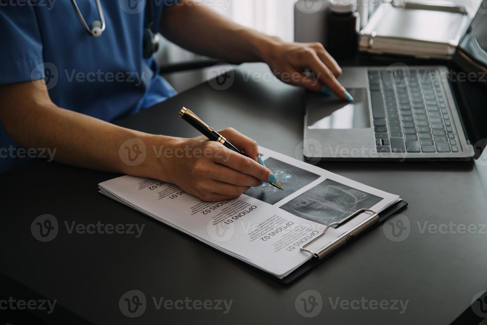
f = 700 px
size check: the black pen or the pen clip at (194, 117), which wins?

The black pen wins.

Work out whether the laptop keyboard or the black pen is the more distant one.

The laptop keyboard is the more distant one.

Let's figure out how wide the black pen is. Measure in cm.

Something like 1.0 cm.

